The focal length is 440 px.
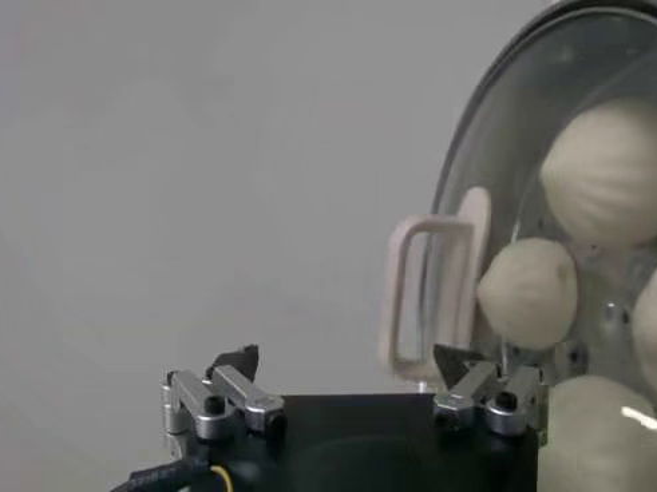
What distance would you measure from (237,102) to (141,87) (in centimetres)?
11.7

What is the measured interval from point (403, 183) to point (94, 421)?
51.2cm

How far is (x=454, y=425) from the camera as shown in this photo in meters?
0.15

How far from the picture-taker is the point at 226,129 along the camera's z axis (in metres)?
0.55

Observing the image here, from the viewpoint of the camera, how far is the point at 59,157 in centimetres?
53.5

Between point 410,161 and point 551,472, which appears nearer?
point 551,472

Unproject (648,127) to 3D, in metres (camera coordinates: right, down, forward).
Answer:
(0.154, -0.057, 0.212)

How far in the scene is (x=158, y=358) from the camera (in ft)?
1.87

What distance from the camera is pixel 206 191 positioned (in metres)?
0.55

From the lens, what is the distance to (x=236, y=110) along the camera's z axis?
544mm

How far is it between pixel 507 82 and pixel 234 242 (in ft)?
1.23

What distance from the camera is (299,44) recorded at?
540mm

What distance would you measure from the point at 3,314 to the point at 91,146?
0.802 ft

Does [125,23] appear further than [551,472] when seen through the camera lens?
Yes

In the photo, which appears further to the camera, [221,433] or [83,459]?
[83,459]

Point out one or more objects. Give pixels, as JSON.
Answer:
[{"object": "handle", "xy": [439, 297]}]

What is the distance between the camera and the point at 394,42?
547 millimetres

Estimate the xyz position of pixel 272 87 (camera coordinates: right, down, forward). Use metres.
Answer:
(-0.070, -0.196, 0.544)
